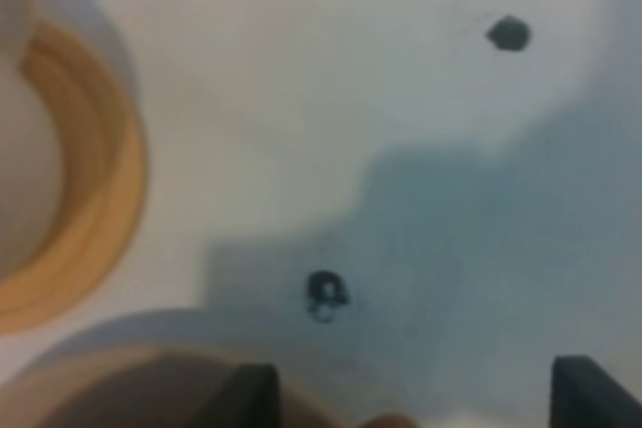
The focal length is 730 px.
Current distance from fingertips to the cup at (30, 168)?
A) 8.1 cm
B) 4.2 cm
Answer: A
